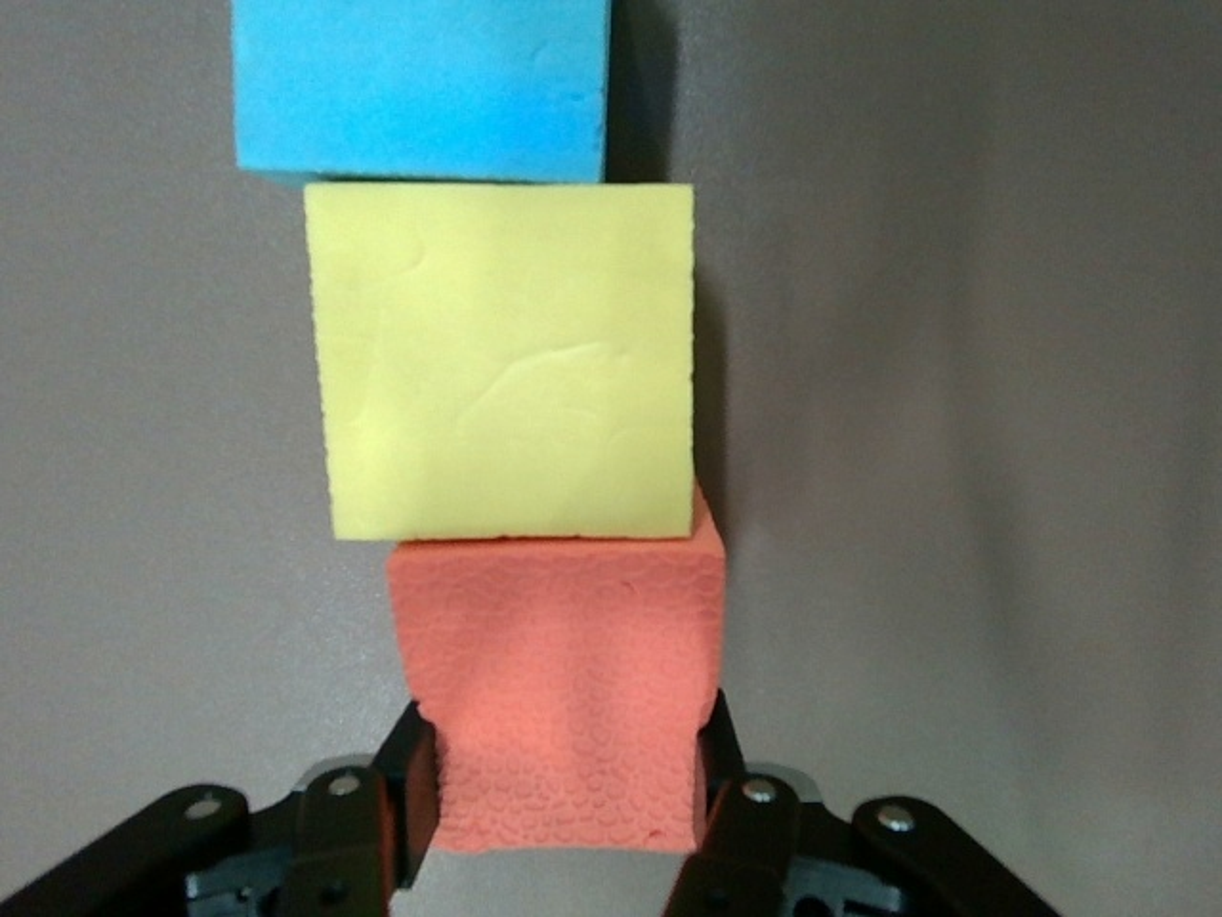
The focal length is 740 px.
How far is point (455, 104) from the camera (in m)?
0.116
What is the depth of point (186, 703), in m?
0.195
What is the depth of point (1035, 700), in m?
0.216
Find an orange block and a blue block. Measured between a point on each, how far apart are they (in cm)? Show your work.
Orange block: pixel (560, 688), depth ≈ 13.4 cm
Blue block: pixel (419, 86), depth ≈ 11.5 cm
Offset across the image ≈ 10.2 cm
Depth offset = 13.4 − 11.5 = 1.9 cm
Total distance = √(offset across the image² + depth offset²) = √(10.2² + 1.9²) = 10.4 cm
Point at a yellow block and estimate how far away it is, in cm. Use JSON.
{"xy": [505, 363], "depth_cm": 12.3}
